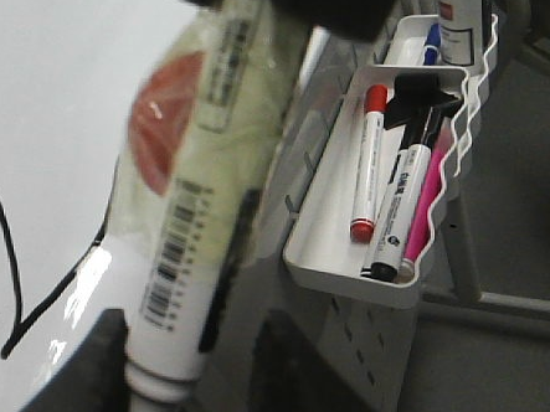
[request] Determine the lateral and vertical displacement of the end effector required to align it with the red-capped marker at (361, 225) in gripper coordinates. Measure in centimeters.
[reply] 11.7 cm right, then 10.1 cm down.
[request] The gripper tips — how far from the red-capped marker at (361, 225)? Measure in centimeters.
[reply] ~31.5 cm.
